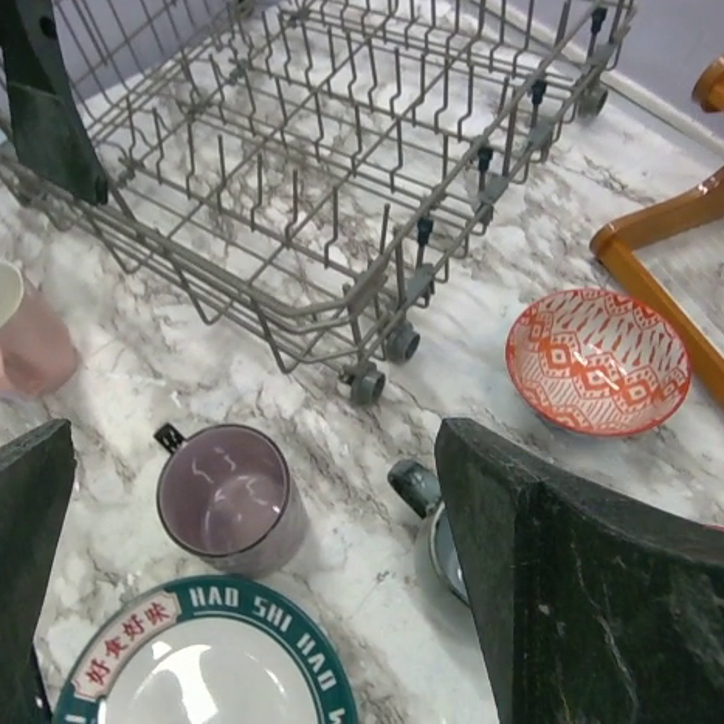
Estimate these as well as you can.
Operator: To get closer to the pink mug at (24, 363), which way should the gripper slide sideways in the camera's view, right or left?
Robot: left
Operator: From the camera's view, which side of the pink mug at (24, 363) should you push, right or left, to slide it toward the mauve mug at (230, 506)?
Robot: left
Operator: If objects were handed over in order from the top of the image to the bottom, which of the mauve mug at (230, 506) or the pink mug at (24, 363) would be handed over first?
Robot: the pink mug
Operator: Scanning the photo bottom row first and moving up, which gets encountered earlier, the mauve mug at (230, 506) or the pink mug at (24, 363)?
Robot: the mauve mug
